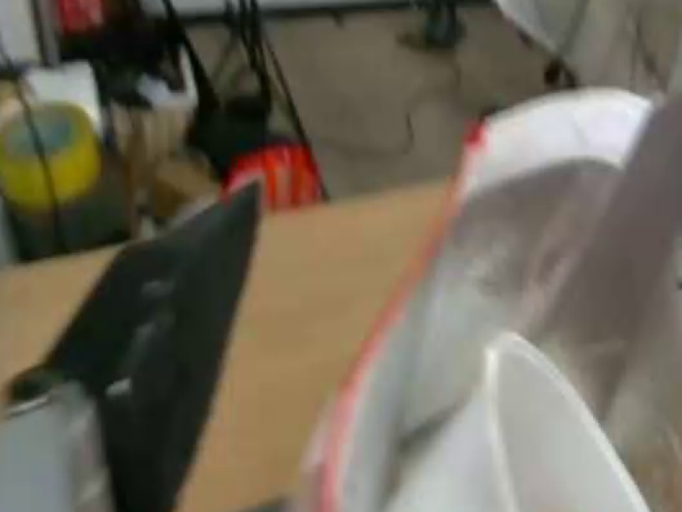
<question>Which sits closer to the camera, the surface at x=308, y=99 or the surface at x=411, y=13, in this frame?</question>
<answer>surface at x=308, y=99</answer>
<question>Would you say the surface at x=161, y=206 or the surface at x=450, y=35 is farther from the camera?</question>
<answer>surface at x=450, y=35</answer>
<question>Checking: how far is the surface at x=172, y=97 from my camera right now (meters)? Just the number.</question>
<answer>2.08</answer>
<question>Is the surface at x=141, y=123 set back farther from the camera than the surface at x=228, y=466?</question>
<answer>yes</answer>
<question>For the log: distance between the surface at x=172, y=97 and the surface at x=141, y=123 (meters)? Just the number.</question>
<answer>0.17</answer>
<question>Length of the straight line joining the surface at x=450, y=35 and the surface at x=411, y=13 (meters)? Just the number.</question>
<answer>0.28</answer>
